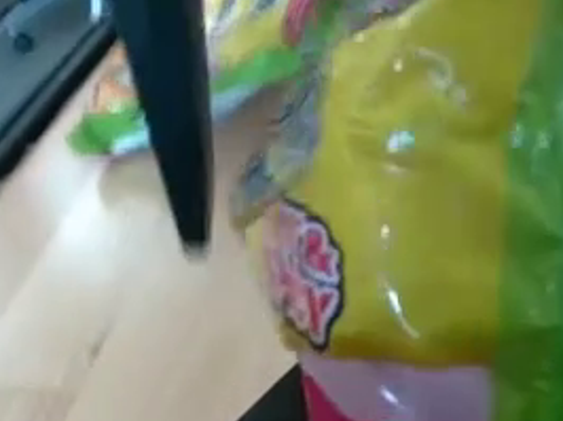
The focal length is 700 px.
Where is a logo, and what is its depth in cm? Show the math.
Pixel: (301, 257)
Endpoints: (301, 207), (307, 342)
Size in the image = sqrt((307 - 301)**2 + (342 - 207)**2) = 135 px
Physical size ~ 1.4 cm
Distance = focal length * physical size / size in the image = 700 * 1.4 / 135 = 7.3 cm
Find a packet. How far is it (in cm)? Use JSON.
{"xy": [466, 204], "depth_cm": 6.4}
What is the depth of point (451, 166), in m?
0.065
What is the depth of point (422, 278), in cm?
6.5
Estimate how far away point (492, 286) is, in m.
0.063
